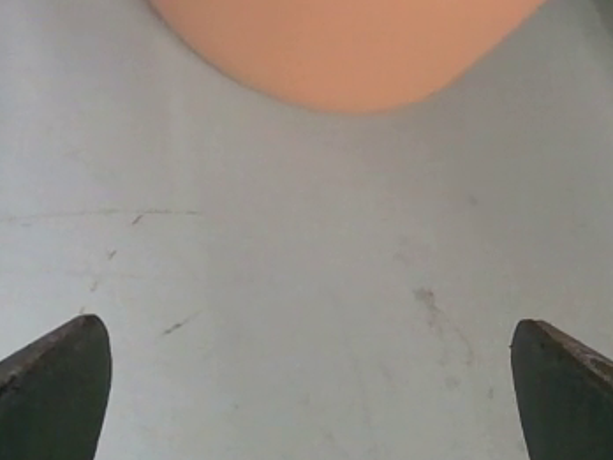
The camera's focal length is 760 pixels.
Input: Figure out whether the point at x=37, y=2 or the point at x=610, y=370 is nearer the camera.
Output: the point at x=610, y=370
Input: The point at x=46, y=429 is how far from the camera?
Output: 11.5 cm
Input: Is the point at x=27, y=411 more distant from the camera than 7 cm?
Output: yes
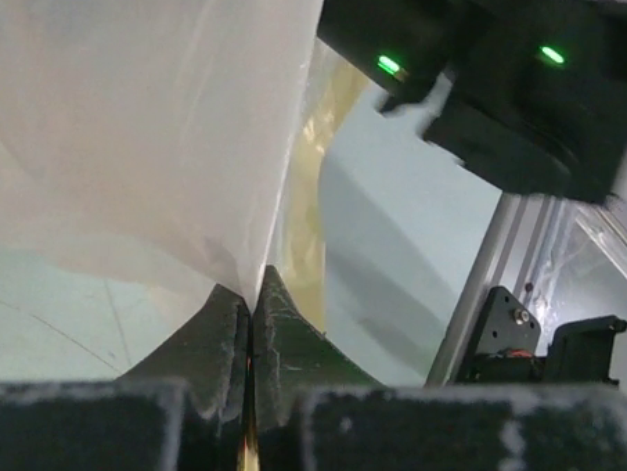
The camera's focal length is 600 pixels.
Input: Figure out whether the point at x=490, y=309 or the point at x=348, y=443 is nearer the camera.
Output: the point at x=348, y=443
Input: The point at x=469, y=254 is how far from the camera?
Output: 57.6 cm
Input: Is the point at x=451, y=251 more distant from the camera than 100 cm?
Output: no
